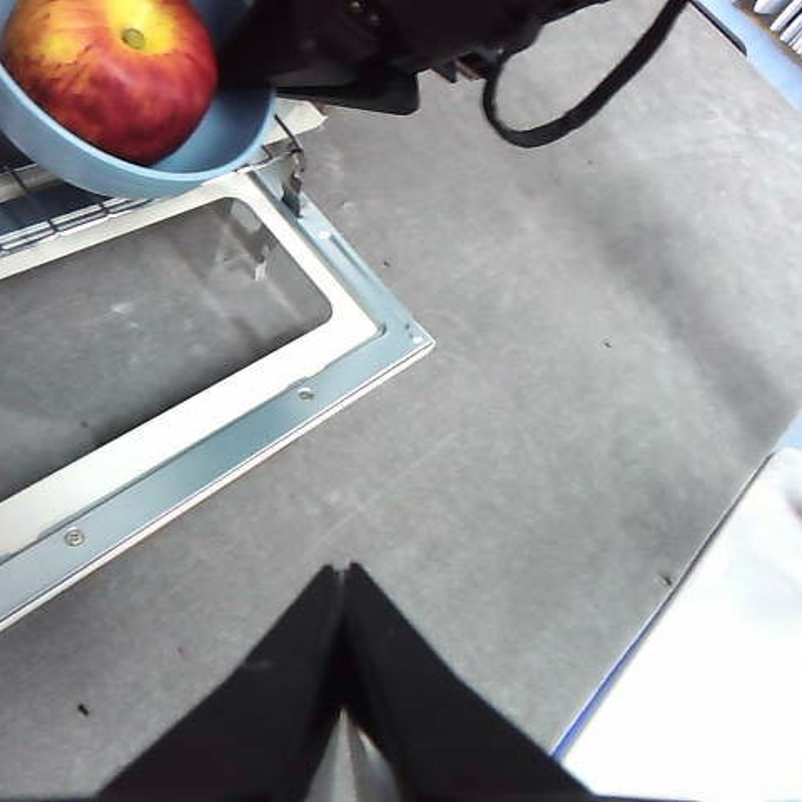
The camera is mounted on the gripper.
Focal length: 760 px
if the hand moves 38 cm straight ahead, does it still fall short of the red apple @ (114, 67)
no
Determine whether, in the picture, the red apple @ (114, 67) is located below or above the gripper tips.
above
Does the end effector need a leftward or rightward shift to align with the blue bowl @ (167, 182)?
left
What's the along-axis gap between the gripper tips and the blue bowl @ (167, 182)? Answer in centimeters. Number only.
18.8
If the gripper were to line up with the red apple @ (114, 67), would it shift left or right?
left
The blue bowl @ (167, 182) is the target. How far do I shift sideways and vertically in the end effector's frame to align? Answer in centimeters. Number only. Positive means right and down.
(-6.6, -4.8)
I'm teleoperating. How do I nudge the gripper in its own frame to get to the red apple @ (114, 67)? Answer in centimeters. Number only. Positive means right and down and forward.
(-8.2, -8.7, 18.7)
